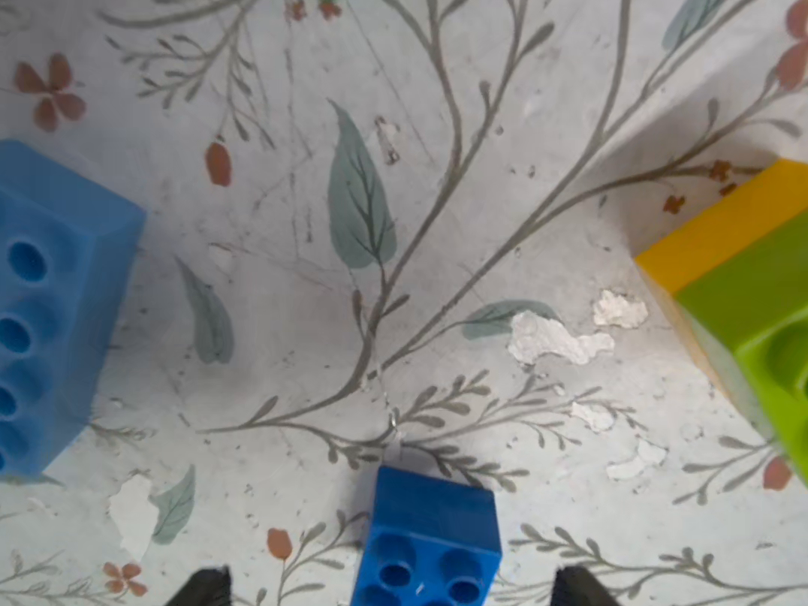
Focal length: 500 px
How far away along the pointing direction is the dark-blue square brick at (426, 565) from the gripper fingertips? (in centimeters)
1.8 cm
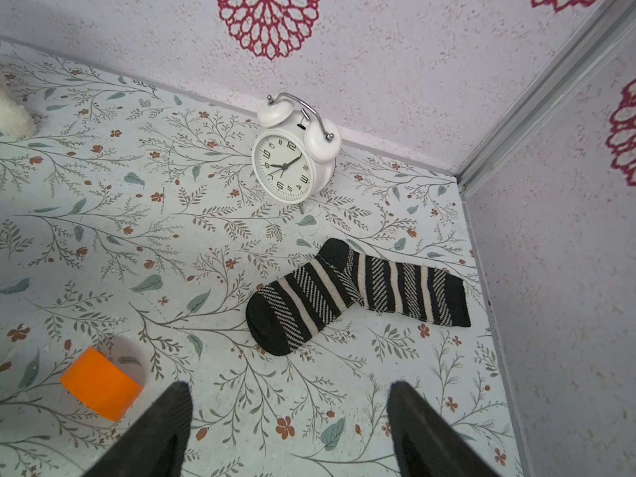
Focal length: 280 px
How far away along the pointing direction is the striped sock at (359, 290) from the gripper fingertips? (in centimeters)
24.1 cm
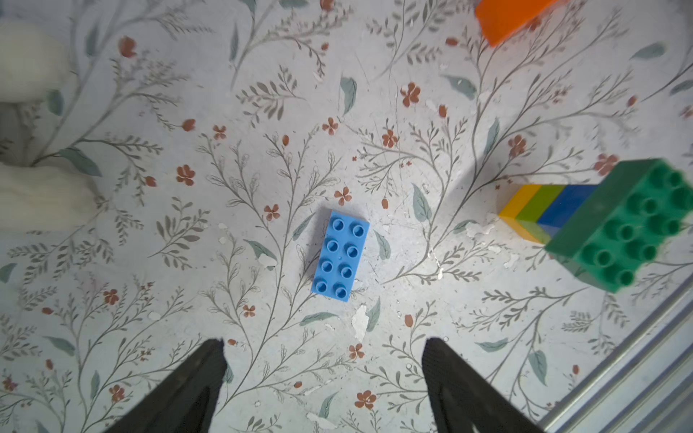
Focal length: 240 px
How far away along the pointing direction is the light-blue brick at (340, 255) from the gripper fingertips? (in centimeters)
9.7 cm
